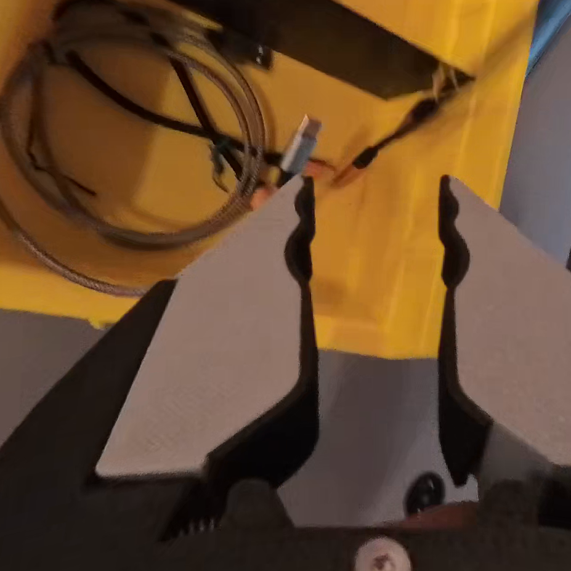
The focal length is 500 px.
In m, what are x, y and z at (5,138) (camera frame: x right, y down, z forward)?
(-0.111, -0.064, 0.225)

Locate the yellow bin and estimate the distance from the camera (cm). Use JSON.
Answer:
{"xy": [485, 20], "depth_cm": 22.9}

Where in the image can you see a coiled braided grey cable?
[50,194]

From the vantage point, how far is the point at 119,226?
0.250 meters

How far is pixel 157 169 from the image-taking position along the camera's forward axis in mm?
258

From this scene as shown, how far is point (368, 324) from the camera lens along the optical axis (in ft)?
0.864

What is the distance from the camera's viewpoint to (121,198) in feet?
0.834

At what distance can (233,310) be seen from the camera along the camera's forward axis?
91 millimetres

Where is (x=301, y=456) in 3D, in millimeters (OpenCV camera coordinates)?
(4, 25, 79)

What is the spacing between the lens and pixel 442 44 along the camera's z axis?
0.844ft

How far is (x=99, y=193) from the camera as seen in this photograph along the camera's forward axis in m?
0.251

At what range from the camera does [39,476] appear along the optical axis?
0.072m
